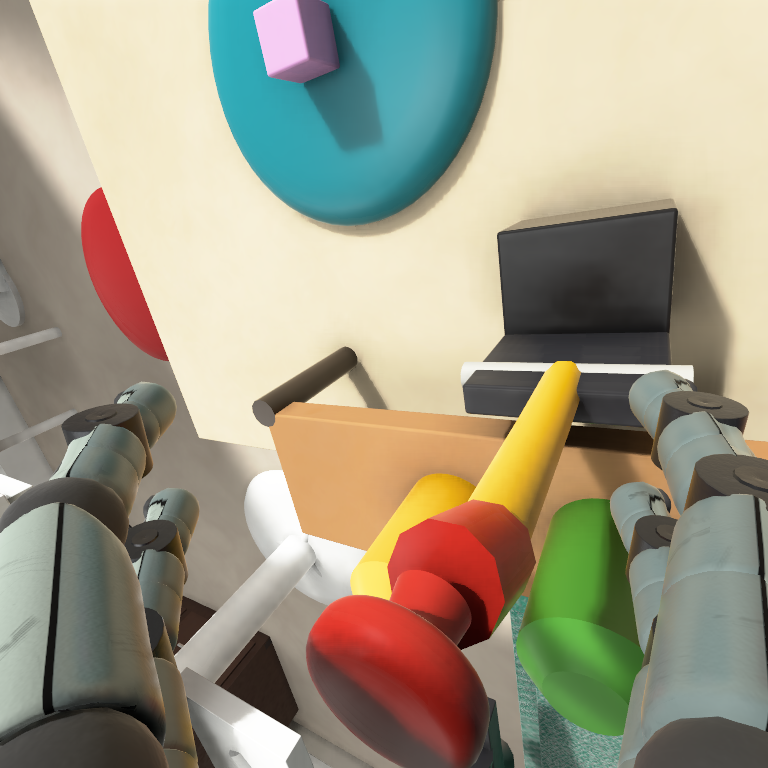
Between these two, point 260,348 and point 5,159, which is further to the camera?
point 5,159

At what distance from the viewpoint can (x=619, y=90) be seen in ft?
0.820

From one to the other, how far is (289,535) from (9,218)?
221.5 centimetres

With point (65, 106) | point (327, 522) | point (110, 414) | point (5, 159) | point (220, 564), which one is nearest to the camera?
point (110, 414)

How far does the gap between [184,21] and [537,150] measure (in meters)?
0.321

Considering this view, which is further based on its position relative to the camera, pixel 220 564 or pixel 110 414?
pixel 220 564

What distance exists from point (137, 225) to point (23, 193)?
7.608 feet

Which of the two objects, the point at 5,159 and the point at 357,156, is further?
the point at 5,159

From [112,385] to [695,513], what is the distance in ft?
9.574

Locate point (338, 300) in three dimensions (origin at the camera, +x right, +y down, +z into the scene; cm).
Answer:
(-4.3, -7.9, 40.9)

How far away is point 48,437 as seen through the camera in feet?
11.013

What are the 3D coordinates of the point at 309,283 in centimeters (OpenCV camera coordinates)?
(-7.2, -9.7, 41.7)

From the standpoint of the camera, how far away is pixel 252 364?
1.666 ft

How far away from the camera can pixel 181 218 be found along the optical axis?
1.526 ft

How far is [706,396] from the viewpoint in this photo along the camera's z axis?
4.04 inches

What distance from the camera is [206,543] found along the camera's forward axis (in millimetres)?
2765

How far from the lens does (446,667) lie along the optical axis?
62 mm

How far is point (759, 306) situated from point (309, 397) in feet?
1.029

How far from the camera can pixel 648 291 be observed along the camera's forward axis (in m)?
0.232

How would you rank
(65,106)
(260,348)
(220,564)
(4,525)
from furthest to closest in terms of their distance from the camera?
(220,564) > (65,106) > (260,348) > (4,525)

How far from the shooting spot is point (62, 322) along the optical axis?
2479 mm

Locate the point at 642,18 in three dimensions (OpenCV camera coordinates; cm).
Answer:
(13.9, -19.6, 23.3)

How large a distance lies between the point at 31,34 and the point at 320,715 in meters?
3.984
